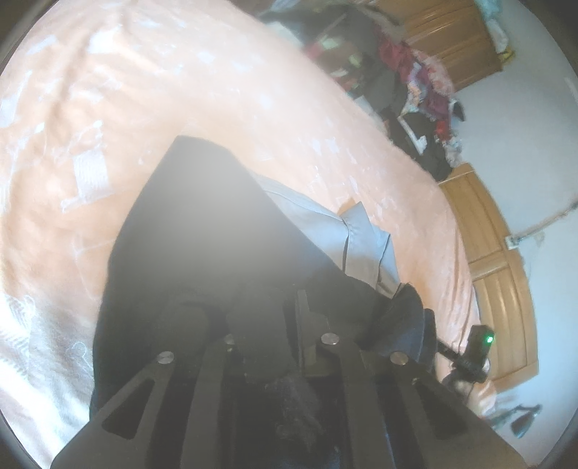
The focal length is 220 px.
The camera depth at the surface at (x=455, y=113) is 1.2 meters.
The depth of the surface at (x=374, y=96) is 1.1 meters.
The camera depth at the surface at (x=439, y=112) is 1.2 meters.
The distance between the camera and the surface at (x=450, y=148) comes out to 1.2 meters.
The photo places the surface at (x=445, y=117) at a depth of 1.2 meters.
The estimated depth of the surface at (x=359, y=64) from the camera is 1.1 meters.
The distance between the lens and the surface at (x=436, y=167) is 1.3 meters.
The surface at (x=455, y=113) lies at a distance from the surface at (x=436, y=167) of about 0.7 meters.
